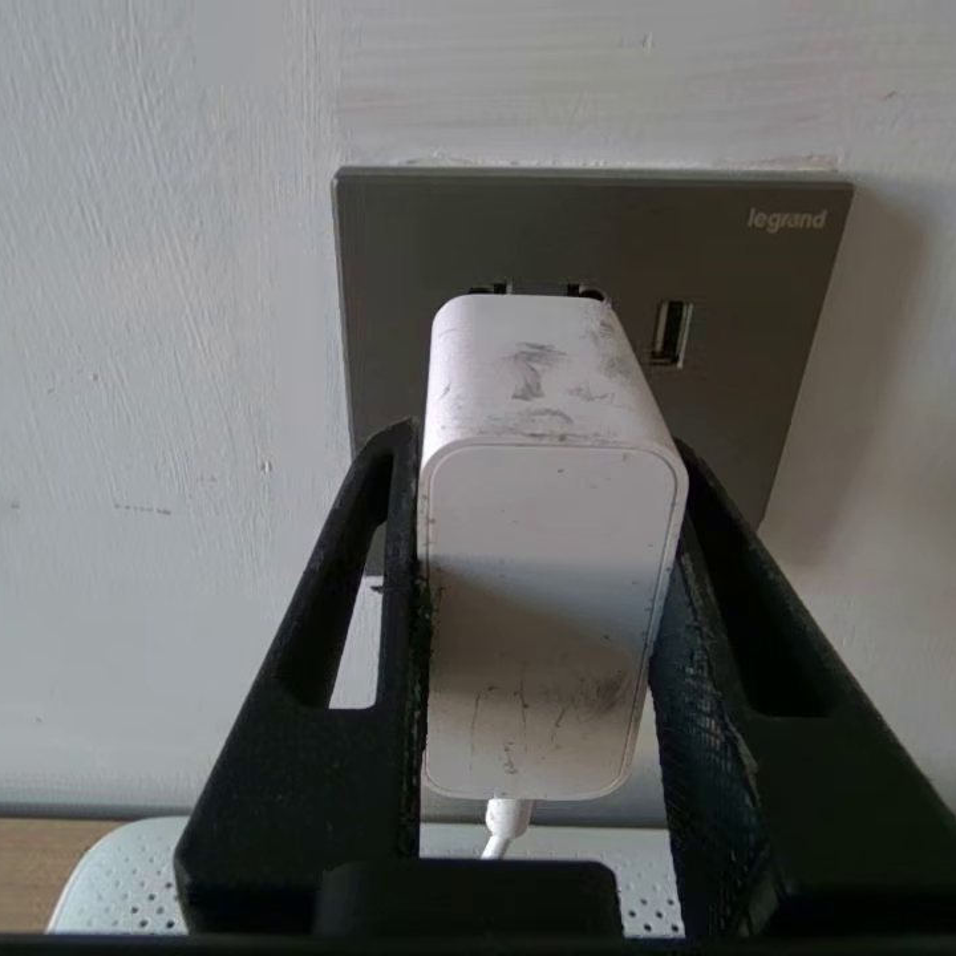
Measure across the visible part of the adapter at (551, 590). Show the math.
Real size ≈ 6.9 cm
Edges: (547, 799), (557, 295)
Apparent size = √((557 - 547)² + (799 - 295)²) = 504 px
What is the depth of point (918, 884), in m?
0.061
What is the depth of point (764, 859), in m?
0.064
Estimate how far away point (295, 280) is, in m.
0.166
